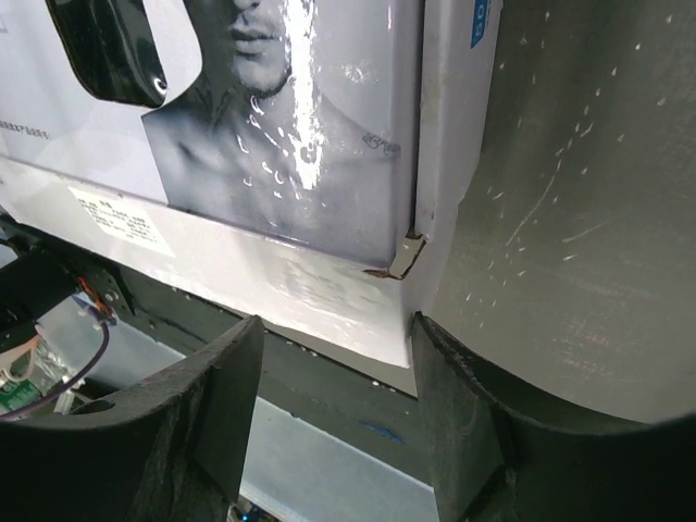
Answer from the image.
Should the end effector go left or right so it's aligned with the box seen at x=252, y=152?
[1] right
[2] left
2
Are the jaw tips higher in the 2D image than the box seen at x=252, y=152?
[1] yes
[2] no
2
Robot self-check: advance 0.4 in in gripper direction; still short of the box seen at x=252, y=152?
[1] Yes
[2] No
1
